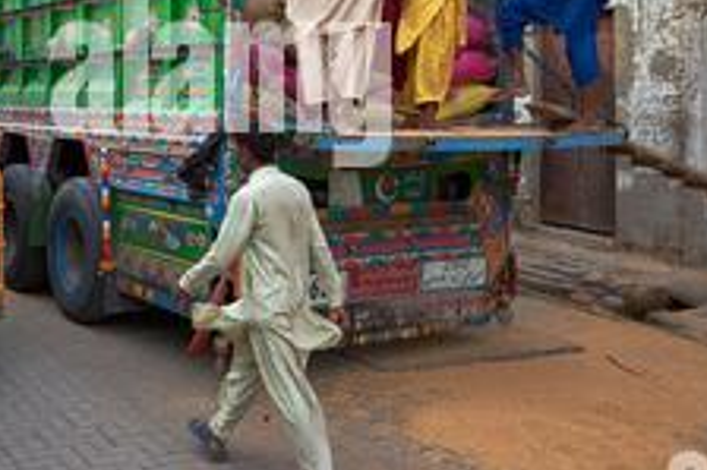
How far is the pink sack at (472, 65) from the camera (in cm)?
600.0
